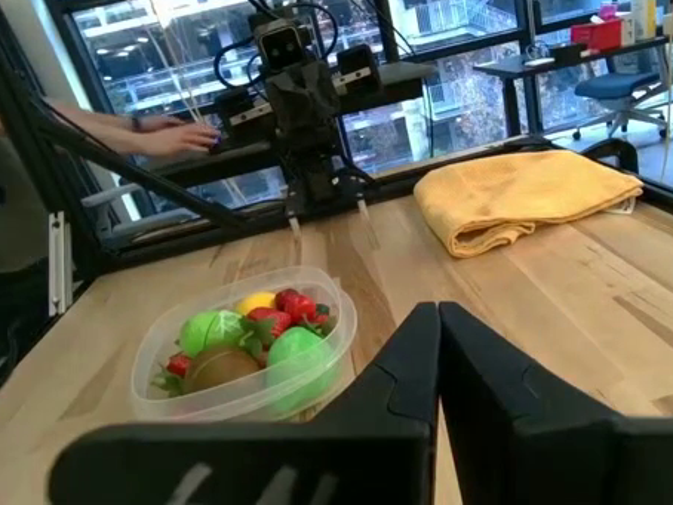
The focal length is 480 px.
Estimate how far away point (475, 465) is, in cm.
7.4
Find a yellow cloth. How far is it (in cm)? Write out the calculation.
Pixel: (486, 199)
Edge pixels: (428, 221), (600, 164)
Size in the image = sqrt((600 - 428)^2 + (221 - 164)^2) = 181 px
Actual size ≈ 22.8 cm
Distance = focal length * actual size / size in the image = 480 * 22.8 / 181 = 60.5 cm
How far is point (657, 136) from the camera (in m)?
3.360
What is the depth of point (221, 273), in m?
0.623
